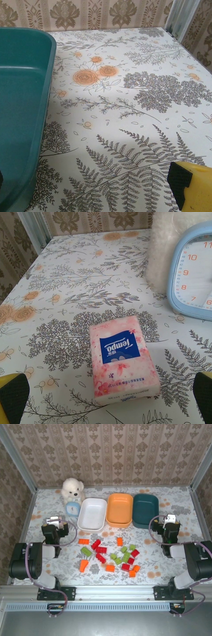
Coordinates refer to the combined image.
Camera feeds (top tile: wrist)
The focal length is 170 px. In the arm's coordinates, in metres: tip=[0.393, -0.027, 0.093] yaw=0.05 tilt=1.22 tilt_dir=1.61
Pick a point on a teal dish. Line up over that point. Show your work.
Teal dish: pixel (44, 96)
Spot straight below the gripper: (84, 209)
Gap right in the picture ~ -0.034 m
Gap up in the picture ~ 0.071 m
Picture right, in the arm's axes = (cos(yaw), sin(yaw)) = (cos(0.05), sin(0.05)) = (0.999, 0.050)
Picture up, in the arm's axes = (-sin(yaw), cos(yaw)) = (-0.050, 0.999)
Move = gap right * picture right + gap up * picture up = -0.034 * (0.999, 0.050) + 0.071 * (-0.050, 0.999) = (-0.038, 0.069) m
New position = tip + move = (0.393, -0.027) + (-0.038, 0.069) = (0.355, 0.042) m
Distance to move = sqrt((-0.038)**2 + 0.069**2) = 0.079 m
Lined up already (within 0.02 m)? 0.079 >= 0.02, so no
